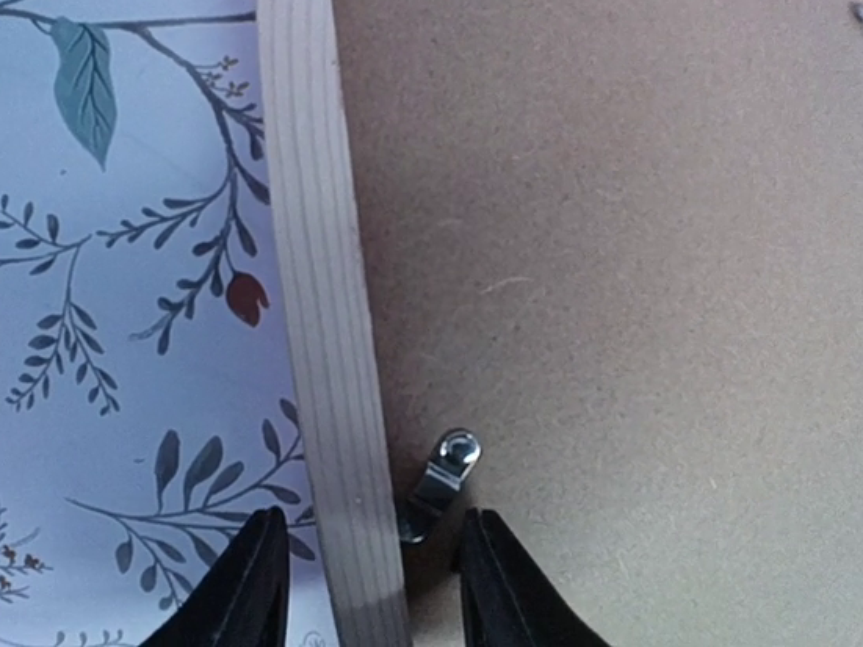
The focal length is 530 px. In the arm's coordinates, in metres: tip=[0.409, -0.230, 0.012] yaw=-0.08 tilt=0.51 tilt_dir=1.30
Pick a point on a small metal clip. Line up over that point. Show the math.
Small metal clip: pixel (456, 455)
Where the gripper would land: (370, 516)
Error right in the image ≈ 0.019 m
Error up in the image ≈ 0.013 m
Image right, in the arm's axes = (cos(yaw), sin(yaw)) = (cos(-0.08), sin(-0.08)) = (0.997, -0.080)
Image up, in the arm's axes = (-sin(yaw), cos(yaw)) = (0.080, 0.997)
Move = error right × image right + error up × image up = 0.019 × (0.997, -0.080) + 0.013 × (0.080, 0.997) = (0.020, 0.011) m
Goal = tip + move = (0.409, -0.230) + (0.020, 0.011) = (0.429, -0.219) m
Length of the move = √(0.020² + 0.011²) = 0.023 m
Lined up to begin with (within 0.02 m)? 0.023 ≥ 0.02, so no
